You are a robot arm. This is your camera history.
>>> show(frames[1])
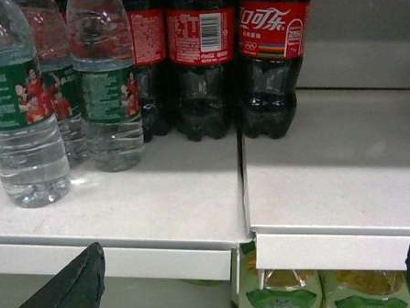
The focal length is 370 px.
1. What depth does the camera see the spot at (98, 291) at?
about 9.6 cm
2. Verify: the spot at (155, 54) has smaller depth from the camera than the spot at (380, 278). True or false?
false
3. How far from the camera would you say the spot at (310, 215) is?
about 32.4 cm
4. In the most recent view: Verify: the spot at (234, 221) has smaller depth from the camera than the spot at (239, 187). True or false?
true
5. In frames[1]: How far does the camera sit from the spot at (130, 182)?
about 40.0 cm
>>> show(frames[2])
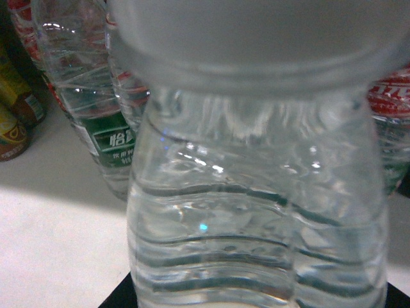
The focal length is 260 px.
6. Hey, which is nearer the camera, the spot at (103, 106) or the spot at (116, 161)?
the spot at (103, 106)
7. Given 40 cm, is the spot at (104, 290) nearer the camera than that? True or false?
true
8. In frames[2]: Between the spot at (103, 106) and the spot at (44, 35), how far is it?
about 5.6 cm
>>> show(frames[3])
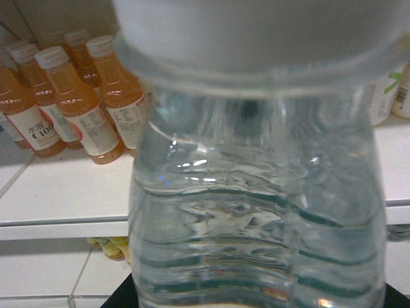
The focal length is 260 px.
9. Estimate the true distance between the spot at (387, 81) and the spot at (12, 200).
about 62.0 cm
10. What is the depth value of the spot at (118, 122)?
about 40.8 cm
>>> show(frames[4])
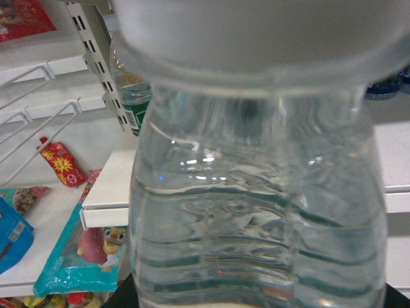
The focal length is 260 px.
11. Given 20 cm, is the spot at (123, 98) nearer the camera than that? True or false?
false
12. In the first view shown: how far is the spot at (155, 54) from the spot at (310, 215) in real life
about 24.9 cm
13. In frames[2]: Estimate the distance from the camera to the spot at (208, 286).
about 10.8 cm
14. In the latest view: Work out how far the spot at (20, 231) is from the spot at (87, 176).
about 23.6 cm
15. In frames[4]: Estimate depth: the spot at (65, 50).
about 58.0 cm
